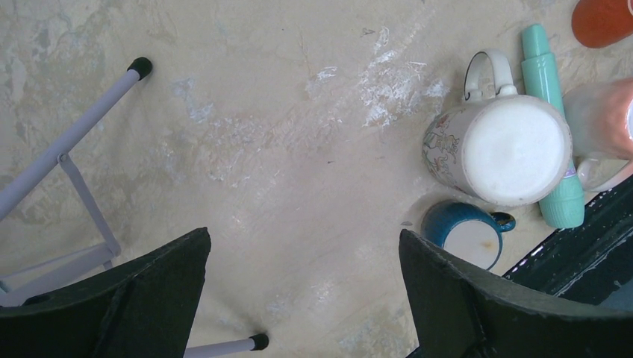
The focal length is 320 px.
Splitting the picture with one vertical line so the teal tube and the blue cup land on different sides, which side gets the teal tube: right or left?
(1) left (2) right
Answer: (2) right
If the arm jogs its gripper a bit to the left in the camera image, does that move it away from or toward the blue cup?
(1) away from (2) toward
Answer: (1) away from
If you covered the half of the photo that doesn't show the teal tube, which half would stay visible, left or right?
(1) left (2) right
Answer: (2) right
